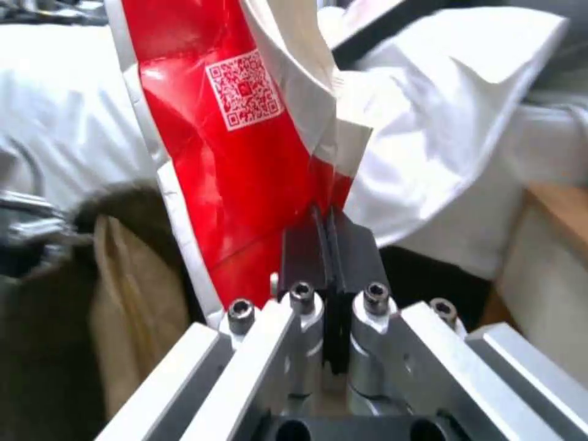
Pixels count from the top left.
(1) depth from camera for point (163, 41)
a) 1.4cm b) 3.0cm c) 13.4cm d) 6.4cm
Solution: c
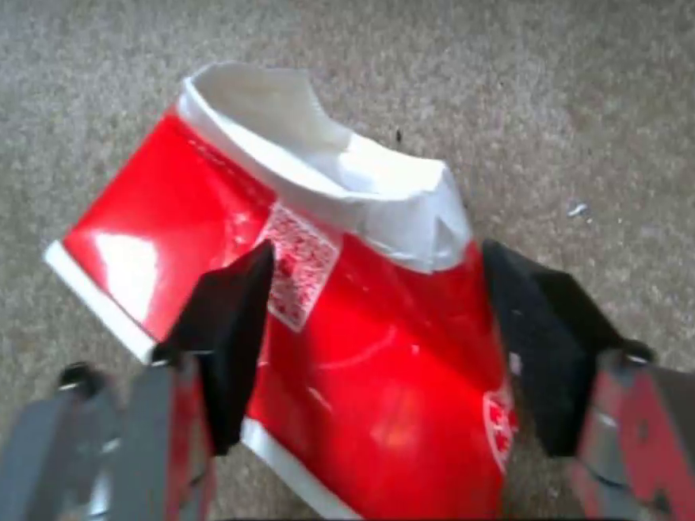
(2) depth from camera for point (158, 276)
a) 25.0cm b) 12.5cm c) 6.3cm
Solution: b
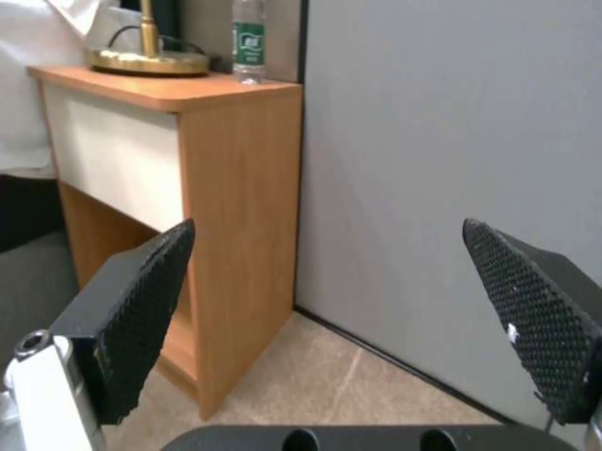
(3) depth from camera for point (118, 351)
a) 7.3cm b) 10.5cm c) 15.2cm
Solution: a
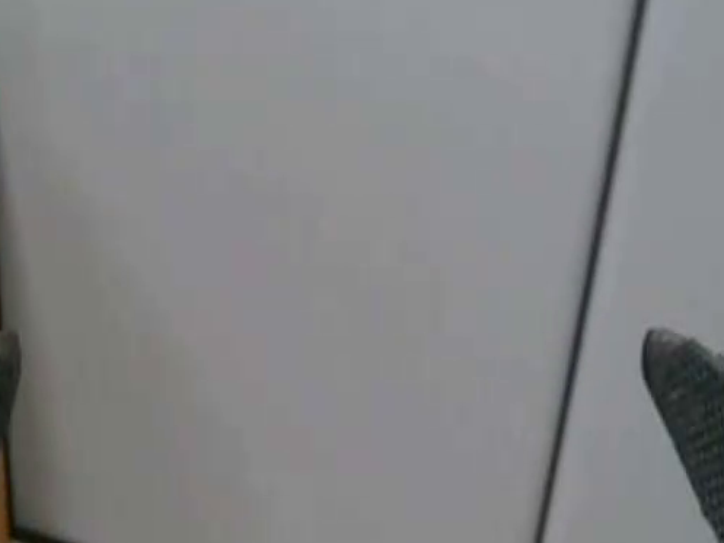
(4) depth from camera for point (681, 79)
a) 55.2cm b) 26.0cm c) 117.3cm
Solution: a
